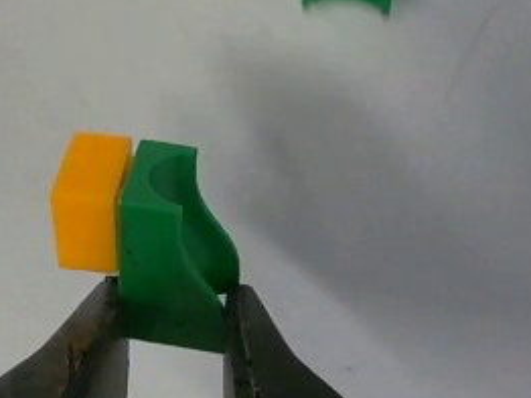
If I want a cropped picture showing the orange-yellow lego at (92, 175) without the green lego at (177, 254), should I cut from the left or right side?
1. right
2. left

1

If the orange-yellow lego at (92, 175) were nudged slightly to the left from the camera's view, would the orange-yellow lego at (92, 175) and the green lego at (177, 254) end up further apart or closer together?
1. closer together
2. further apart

2

